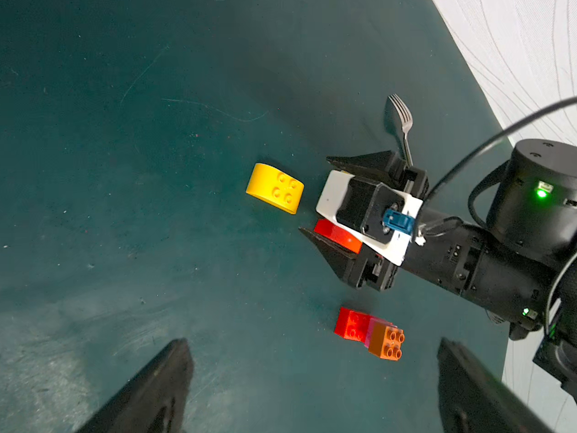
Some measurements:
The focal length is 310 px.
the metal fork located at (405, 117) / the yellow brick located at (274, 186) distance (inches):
10
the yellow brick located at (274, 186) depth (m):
0.32
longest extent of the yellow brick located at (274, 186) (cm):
6
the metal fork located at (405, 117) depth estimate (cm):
46
